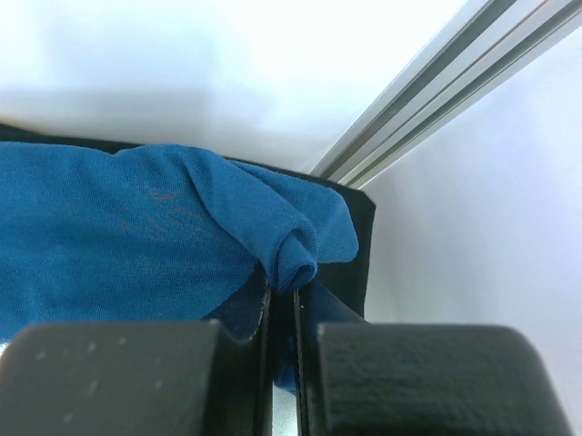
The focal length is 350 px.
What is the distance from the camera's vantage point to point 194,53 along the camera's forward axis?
0.165 m

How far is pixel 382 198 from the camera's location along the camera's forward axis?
0.275m

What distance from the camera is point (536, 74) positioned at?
156 mm

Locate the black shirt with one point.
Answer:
[359, 263]

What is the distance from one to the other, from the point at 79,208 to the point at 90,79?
0.070 metres

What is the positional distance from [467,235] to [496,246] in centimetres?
1.9

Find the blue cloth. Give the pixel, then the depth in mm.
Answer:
[283,238], 107 mm

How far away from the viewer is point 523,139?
0.165 m

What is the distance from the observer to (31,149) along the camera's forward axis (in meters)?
0.150

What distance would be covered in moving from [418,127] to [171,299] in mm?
178

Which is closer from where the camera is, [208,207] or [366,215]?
[208,207]

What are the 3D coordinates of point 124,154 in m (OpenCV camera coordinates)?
(-0.071, -0.027, 0.153)

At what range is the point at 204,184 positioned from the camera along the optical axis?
143 millimetres

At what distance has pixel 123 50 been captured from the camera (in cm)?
15.6

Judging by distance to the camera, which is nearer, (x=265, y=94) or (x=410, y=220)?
(x=265, y=94)

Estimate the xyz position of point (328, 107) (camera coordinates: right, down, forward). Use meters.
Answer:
(0.027, -0.071, 0.228)

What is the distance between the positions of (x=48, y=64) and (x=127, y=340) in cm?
17.3

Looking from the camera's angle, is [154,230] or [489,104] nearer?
[154,230]

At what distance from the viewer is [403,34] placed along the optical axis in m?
0.170
